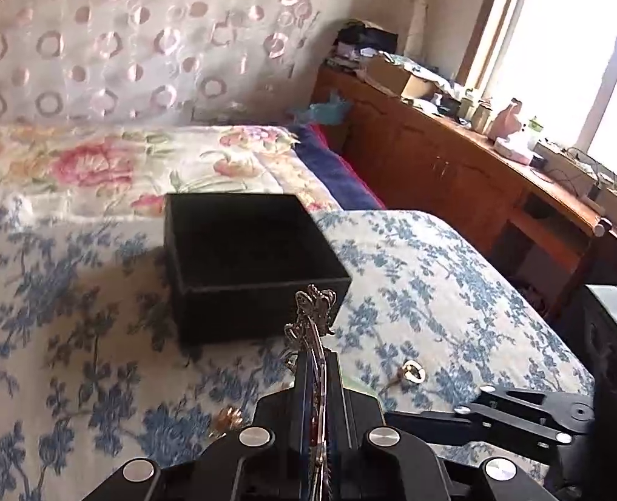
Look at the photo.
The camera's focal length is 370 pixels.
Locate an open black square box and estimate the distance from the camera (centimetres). (x=252, y=264), 34.6 cm
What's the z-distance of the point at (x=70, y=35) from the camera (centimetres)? Depth: 135.3 cm.
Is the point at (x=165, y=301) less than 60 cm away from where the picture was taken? yep
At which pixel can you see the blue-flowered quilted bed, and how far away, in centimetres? (x=14, y=343), 20.7 cm
